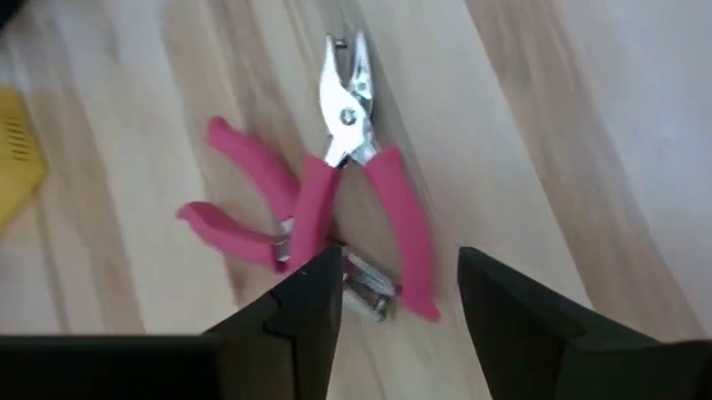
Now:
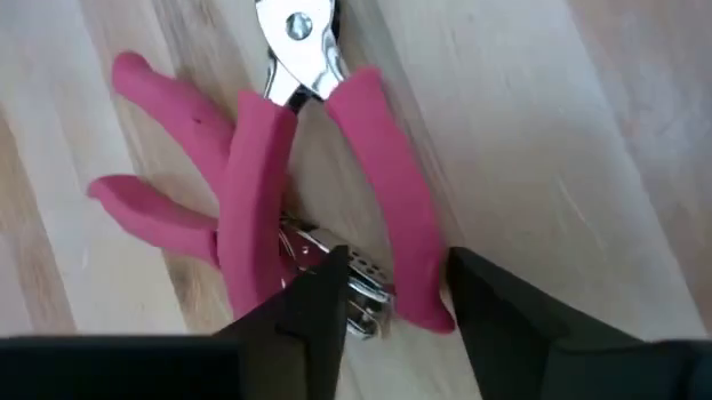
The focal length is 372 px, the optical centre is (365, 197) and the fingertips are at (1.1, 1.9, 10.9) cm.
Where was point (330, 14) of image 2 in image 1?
[369, 110]
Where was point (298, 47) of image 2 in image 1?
[347, 130]
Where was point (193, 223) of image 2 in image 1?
[256, 239]
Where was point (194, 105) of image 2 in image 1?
[264, 156]
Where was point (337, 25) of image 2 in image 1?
[373, 117]
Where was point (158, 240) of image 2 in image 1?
[230, 249]
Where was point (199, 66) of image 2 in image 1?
[264, 127]
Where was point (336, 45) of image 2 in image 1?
[372, 130]
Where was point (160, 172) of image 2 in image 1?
[227, 200]
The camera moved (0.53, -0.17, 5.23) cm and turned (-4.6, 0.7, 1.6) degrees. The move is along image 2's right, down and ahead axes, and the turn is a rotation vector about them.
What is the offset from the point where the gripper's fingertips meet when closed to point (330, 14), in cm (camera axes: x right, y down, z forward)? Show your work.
Match in image 1: (369, 110)
Lens distortion: small
With the camera's turn undone = (369, 110) rotated by (4.6, -0.7, -1.6) degrees = (362, 78)
Disparity in y = 78 - 14 = 64 px
Pixels from centre = 78 - 197 = -119 px
Depth = (focal length · move down - pixels from centre · move ahead) / disparity = (372 · (-0.17) - (-119) · 5.23) / 64 = (-63.24 - (-622.37)) / 64 = 559.13 / 64 = 8.7 cm
Right of the camera = (x - centre x) · depth / focal length = (330 - 365) · 8.7 / 372 = -0.8 cm
Down from the camera = (y - centre y) · depth / focal length = (14 - 197) · 8.7 / 372 = -4.3 cm
From the fingertips = (right, down, depth) - fingertips = (-0.8, -4.3, 8.7) - (1.1, 1.9, 10.9) = (-1.9, -6.2, -2.2) cm
Is that point where the fingertips would close? no
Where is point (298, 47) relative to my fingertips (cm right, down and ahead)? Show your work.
Match in image 1: (347, 130)
Lens distortion: small
With the camera's turn undone = (347, 130) rotated by (4.6, -0.7, -1.6) degrees = (340, 99)
Disparity in y = 99 - 47 = 52 px
Pixels from centre = 99 - 197 = -98 px
Depth = (focal length · move down - pixels from centre · move ahead) / disparity = (372 · (-0.17) - (-98) · 5.23) / 52 = (-63.24 - (-512.54)) / 52 = 449.3 / 52 = 8.6 cm
Right of the camera = (x - centre x) · depth / focal length = (298 - 365) · 8.6 / 372 = -1.5 cm
Down from the camera = (y - centre y) · depth / focal length = (47 - 197) · 8.6 / 372 = -3.5 cm
From the fingertips = (right, down, depth) - fingertips = (-1.5, -3.5, 8.6) - (1.1, 1.9, 10.9) = (-2.6, -5.4, -2.3) cm
Is that point where the fingertips would close? no
